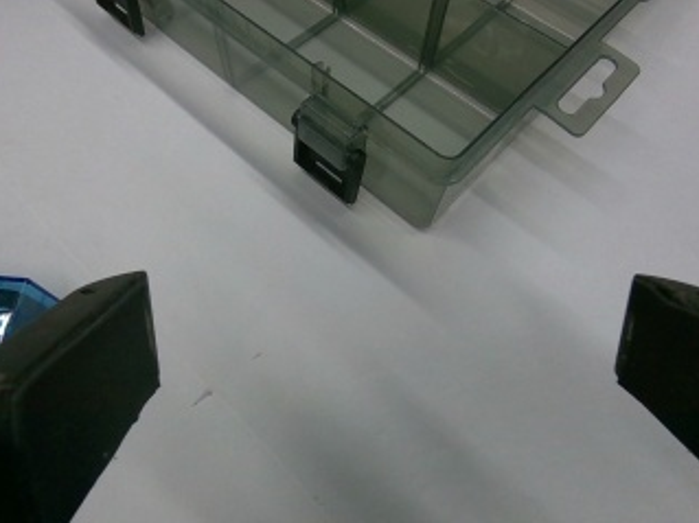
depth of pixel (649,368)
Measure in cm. 8.3 cm
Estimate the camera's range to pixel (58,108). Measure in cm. 18.1 cm
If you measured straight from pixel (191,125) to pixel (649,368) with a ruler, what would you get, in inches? 6.5 in
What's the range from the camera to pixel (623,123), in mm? 192 mm
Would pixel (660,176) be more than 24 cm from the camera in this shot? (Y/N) N
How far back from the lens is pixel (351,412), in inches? 5.4 in
